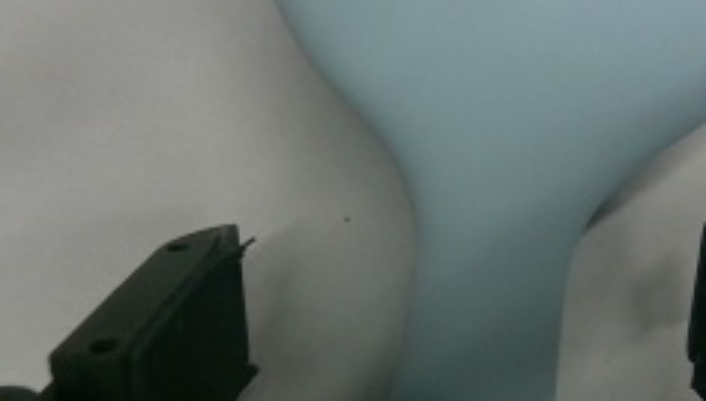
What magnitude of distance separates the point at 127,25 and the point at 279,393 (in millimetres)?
70

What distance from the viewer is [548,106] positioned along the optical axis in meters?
0.081

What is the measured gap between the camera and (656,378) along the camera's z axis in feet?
0.351

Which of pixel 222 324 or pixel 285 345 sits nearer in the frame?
pixel 222 324

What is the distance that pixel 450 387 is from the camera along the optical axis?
0.085 meters

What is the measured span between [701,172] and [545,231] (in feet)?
0.144

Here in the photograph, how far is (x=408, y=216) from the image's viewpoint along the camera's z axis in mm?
113

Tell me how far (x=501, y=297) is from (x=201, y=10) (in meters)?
0.073

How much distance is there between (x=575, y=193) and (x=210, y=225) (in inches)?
2.49

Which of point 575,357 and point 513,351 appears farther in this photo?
point 575,357

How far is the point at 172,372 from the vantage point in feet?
0.231

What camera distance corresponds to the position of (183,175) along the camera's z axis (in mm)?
117

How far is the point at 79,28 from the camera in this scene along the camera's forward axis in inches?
4.70

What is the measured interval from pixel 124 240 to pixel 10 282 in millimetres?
21

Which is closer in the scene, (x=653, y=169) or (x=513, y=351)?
(x=513, y=351)

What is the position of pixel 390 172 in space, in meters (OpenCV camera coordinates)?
(0.007, -0.005, 0.113)

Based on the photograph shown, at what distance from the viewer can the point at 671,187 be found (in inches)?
4.25

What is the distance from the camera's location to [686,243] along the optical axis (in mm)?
107

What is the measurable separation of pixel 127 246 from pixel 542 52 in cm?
7.8

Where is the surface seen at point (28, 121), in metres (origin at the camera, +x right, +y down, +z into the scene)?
(-0.056, -0.014, 0.120)

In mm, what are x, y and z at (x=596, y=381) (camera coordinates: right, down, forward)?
(42, 31, 108)
